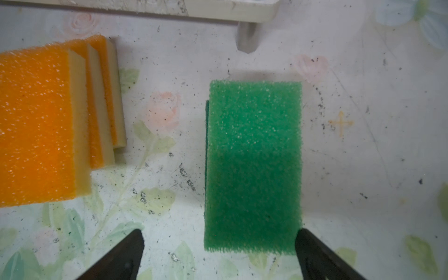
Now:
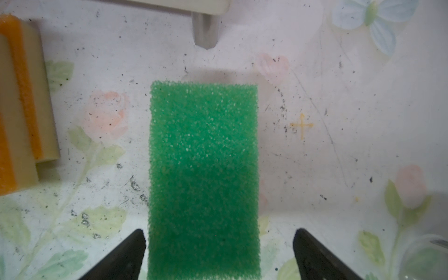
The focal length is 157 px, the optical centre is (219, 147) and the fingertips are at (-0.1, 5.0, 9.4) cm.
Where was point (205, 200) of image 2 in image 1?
[253, 180]
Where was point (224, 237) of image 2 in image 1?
[269, 214]
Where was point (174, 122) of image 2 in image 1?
[228, 113]
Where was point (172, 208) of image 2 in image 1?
[225, 185]
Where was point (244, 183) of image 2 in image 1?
[288, 168]
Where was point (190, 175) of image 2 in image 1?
[241, 159]
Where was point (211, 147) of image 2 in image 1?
[259, 135]
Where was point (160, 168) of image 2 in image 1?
[216, 151]
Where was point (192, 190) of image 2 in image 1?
[242, 171]
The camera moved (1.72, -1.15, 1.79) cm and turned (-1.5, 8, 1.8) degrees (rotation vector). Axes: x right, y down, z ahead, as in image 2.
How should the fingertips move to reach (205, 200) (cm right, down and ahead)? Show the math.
Match in image 1: (253, 180)
Lens distortion: small
With the camera's turn undone = (253, 180) rotated by (1.5, -8, -1.8) degrees = (231, 174)
Disparity in x = 231 − 205 = 26 px
Pixels from centre = 231 − 219 = 12 px
Depth = (focal length × move right − pixels from centre × move ahead) ÷ disparity = (157 × 1.72 − 12 × 1.79) ÷ 26 = (270.04 − 21.48) ÷ 26 = 248.56 ÷ 26 = 9.6 cm
Right of the camera ≈ -0.9 cm
Down from the camera ≈ 3.0 cm
From the fingertips = (right, down, depth) − fingertips = (-0.9, 3.0, 9.6) − (-0.1, 5.0, 9.4) = (-0.8, -2.0, 0.2) cm
Between the fingers? maybe
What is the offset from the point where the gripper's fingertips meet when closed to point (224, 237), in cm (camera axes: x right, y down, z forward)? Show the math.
Match in image 1: (269, 214)
Lens distortion: small
With the camera's turn undone = (269, 214) rotated by (1.5, -8, -1.8) degrees = (247, 206)
Disparity in y = 206 − 237 = -31 px
Pixels from centre = 206 − 147 = 59 px
Depth = (focal length × move down − pixels from centre × move ahead) ÷ disparity = (157 × (-1.15) − 59 × 1.79) ÷ (-31) = (-180.55 − 105.61) ÷ (-31) = -286.16 ÷ (-31) = 9.2 cm
Right of the camera ≈ 0.3 cm
Down from the camera ≈ 4.9 cm
From the fingertips = (right, down, depth) − fingertips = (0.3, 4.9, 9.2) − (-0.1, 5.0, 9.4) = (0.4, -0.1, -0.2) cm
Between the fingers? yes
